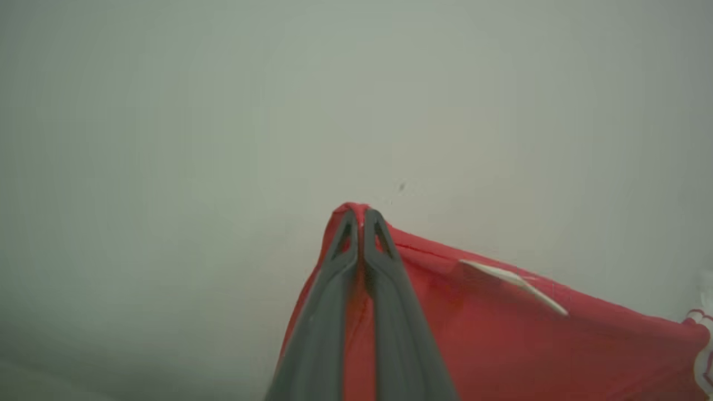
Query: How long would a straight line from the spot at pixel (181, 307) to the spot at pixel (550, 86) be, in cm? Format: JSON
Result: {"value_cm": 50.2}
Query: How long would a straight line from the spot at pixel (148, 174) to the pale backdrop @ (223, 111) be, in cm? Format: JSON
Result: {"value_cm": 9.6}
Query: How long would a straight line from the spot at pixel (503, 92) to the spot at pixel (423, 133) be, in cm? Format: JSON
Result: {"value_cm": 11.0}
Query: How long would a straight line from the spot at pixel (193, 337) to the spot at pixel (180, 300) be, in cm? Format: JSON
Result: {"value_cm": 4.8}
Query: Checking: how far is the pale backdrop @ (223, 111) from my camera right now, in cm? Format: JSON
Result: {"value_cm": 26.0}
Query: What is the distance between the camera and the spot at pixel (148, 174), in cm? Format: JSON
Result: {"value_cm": 25.7}
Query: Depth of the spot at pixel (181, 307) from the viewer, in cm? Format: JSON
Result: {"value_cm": 28.9}
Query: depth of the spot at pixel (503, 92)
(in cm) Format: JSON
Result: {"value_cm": 31.2}
